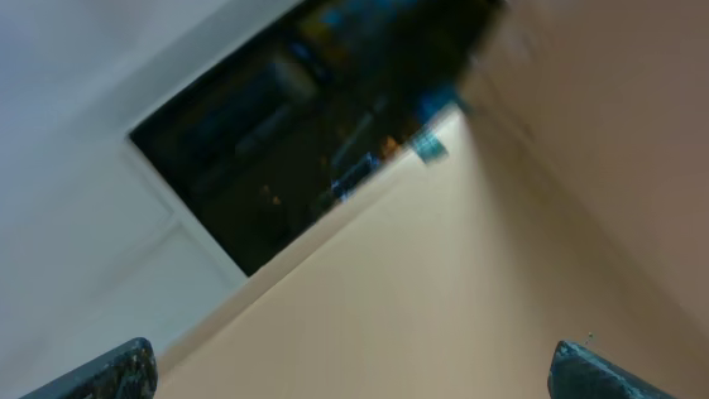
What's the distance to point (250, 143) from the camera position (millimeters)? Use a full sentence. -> The range from the camera to point (250, 143) is 2467 millimeters.
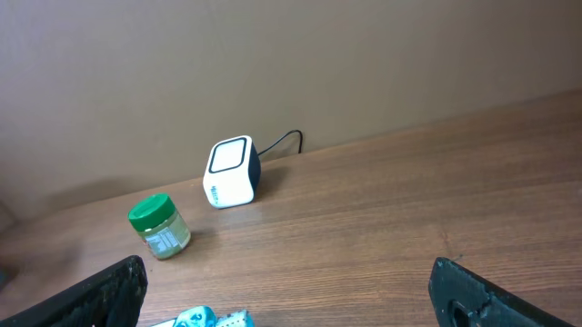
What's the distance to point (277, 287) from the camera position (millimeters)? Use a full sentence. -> The range from the camera to point (277, 287) is 337 millimeters.
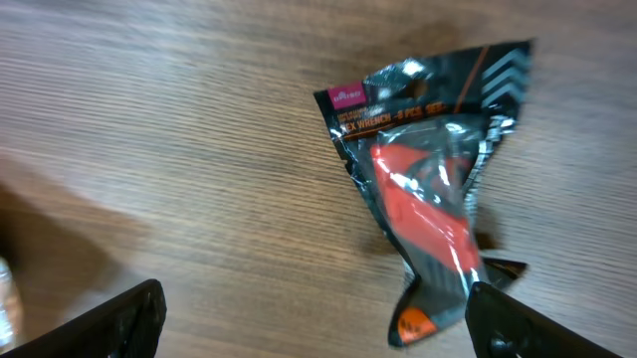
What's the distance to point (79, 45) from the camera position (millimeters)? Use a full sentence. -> The range from the camera to point (79, 45) is 146 millimeters.
